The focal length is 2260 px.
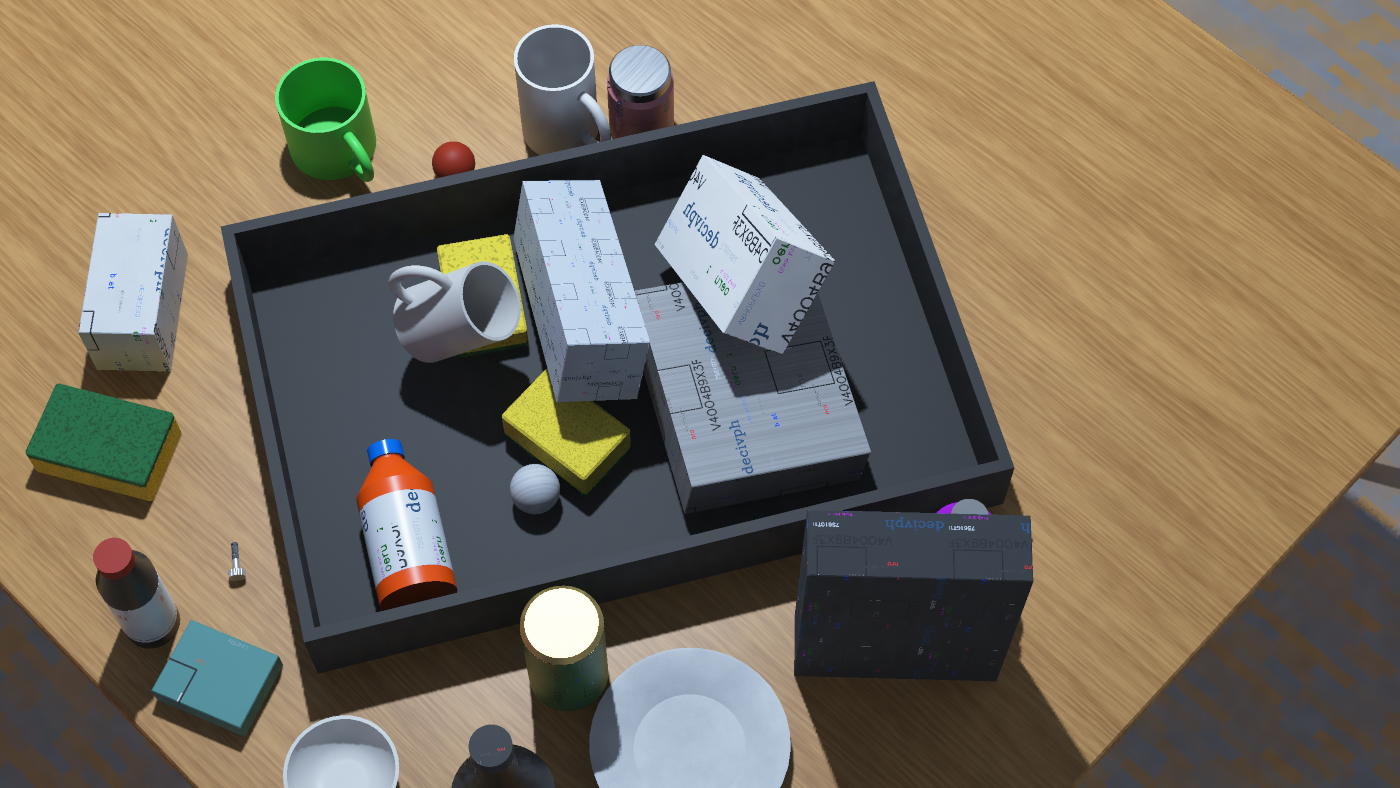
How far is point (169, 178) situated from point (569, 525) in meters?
0.516

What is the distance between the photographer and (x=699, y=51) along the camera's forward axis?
2.156 meters

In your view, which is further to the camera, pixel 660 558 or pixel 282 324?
pixel 282 324

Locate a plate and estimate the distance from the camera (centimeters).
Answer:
(689, 725), 185.3 centimeters

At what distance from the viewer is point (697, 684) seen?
73.42 inches

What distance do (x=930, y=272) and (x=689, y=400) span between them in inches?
9.63

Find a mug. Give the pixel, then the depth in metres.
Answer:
(561,107), 2.024 metres

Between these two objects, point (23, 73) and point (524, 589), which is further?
point (23, 73)

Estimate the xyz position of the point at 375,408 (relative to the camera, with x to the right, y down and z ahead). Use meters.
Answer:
(-0.285, 0.013, 1.982)

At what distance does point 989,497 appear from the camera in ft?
6.317

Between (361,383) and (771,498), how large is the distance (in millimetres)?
377

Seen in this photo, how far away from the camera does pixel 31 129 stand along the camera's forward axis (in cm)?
211.3

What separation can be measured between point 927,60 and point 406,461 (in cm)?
63.4

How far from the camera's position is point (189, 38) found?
2.160m

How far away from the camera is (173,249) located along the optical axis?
78.65 inches

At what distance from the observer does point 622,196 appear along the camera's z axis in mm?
2080

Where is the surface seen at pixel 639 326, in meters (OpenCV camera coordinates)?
(-0.051, -0.056, 1.885)

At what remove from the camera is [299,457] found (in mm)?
1960

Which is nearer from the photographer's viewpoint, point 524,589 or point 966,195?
point 524,589
